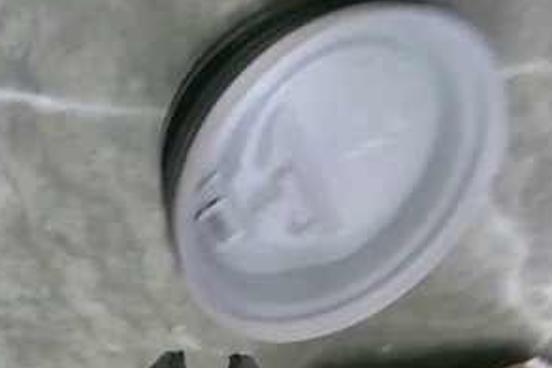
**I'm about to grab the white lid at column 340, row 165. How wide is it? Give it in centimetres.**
That'd be about 9.8 centimetres.

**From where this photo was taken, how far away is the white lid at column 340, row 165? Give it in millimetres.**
The depth is 198 millimetres.

